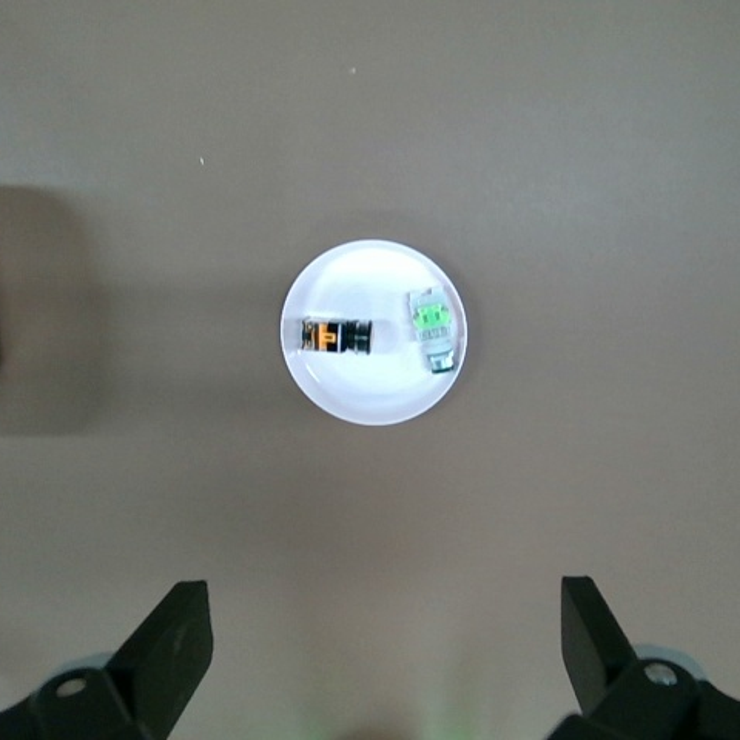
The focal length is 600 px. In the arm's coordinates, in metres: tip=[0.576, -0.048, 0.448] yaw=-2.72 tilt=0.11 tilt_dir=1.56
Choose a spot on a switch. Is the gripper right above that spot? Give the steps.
Switch: pixel (338, 338)
Going straight down, the gripper lands at: (428, 340)
Gap right in the picture ≈ -0.087 m
Gap up in the picture ≈ 0.004 m
Picture right, in the arm's axes = (cos(yaw), sin(yaw)) = (cos(-2.72), sin(-2.72)) = (-0.912, -0.409)
Picture up, in the arm's axes = (-sin(yaw), cos(yaw)) = (0.409, -0.912)
Move = gap right · picture right + gap up · picture up = -0.087 · (-0.912, -0.409) + 0.004 · (0.409, -0.912) = (0.081, 0.032) m
New position = tip + move = (0.576, -0.048) + (0.081, 0.032) = (0.657, -0.016) m
Length of the move = √(0.081² + 0.032²) = 0.087 m
Lined up (within 0.02 m)? 0.087 ≥ 0.02, so no
